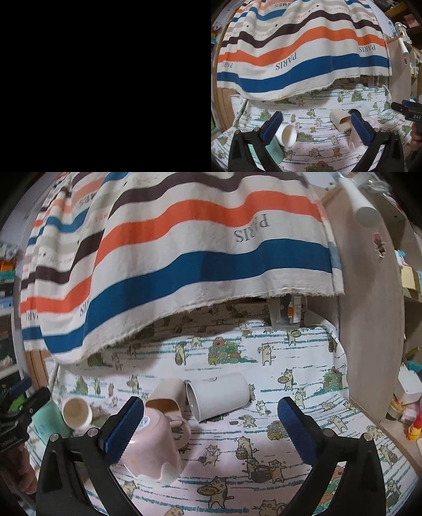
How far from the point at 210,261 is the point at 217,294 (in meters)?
0.069

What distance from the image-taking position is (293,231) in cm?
23.4

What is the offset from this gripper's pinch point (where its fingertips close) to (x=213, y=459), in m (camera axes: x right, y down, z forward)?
(0.003, 0.126, 0.074)

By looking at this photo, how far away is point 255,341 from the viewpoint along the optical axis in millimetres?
356

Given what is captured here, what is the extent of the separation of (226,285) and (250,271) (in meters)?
0.077

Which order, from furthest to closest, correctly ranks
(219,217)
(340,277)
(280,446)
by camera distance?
(219,217), (340,277), (280,446)

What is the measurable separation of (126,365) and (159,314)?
179mm

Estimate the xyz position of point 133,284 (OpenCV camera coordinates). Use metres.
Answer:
(-0.159, -0.136, 0.285)

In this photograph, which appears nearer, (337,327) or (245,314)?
(337,327)

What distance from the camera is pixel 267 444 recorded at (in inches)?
8.71

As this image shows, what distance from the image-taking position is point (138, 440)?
13.8 centimetres

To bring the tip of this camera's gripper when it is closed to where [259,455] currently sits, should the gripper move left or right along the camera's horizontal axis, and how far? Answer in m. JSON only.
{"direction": "right", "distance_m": 0.073}

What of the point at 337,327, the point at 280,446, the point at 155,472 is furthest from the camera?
the point at 337,327

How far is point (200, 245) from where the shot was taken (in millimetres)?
267

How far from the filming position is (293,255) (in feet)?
0.815

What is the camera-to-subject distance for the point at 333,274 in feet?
0.822

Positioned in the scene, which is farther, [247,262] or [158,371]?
[158,371]

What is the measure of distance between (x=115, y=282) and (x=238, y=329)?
1.016 ft

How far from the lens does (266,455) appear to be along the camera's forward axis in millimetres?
198

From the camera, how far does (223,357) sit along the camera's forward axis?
14.55 inches

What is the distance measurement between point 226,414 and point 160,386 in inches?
6.19

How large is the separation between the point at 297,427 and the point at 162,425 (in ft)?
0.489

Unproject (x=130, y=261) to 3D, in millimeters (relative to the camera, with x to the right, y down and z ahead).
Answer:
(-169, -184, 270)

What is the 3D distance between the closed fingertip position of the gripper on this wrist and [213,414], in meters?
0.179

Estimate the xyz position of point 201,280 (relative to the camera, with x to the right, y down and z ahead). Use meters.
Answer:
(-0.018, -0.128, 0.280)

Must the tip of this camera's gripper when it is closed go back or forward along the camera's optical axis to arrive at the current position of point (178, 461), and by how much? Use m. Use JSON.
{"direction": "forward", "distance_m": 0.050}

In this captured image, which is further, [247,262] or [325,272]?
[247,262]
